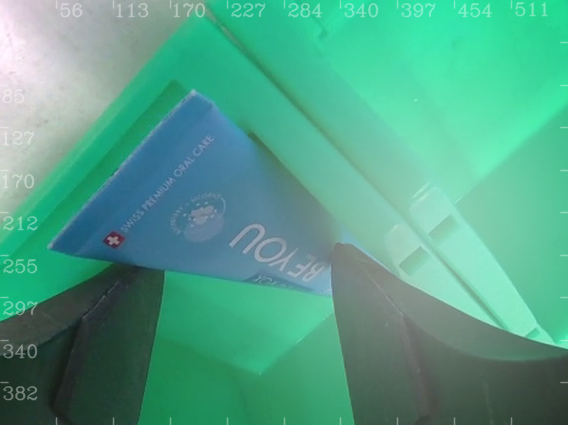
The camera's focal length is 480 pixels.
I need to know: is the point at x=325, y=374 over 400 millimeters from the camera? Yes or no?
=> No
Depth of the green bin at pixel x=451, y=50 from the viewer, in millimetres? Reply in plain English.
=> 179 millimeters.
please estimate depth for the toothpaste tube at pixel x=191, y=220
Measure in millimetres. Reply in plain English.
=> Depth: 107 millimeters.
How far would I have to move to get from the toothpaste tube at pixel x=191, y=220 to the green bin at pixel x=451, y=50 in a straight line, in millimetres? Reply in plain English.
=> 127 millimeters
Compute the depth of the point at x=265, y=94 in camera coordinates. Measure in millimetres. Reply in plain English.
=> Depth: 102 millimeters.
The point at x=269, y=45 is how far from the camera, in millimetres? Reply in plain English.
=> About 100 millimeters.
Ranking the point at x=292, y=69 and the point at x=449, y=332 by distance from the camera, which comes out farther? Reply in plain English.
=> The point at x=292, y=69, it's more distant.
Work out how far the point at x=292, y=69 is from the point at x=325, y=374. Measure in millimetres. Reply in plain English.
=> Just about 170 millimeters.
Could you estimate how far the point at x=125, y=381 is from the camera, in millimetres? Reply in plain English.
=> Roughly 106 millimeters.
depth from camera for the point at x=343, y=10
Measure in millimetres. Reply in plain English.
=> Roughly 107 millimeters from the viewpoint.
